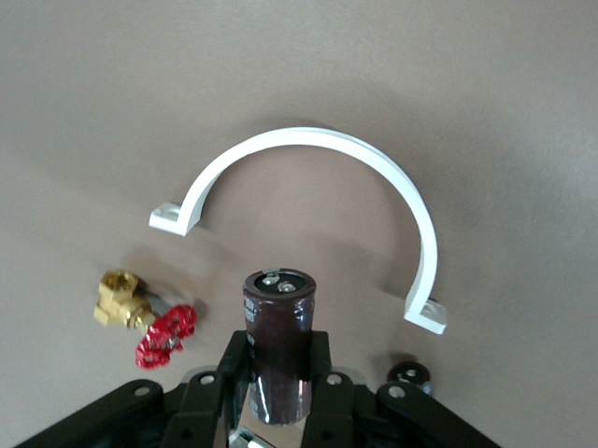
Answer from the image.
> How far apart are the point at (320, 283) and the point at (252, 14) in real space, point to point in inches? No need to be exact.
approximately 7 inches
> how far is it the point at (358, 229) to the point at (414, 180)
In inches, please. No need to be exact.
approximately 2 inches
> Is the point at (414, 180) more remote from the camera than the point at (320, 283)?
no
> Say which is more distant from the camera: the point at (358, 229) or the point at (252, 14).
the point at (358, 229)
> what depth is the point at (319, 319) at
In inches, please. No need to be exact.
approximately 10 inches
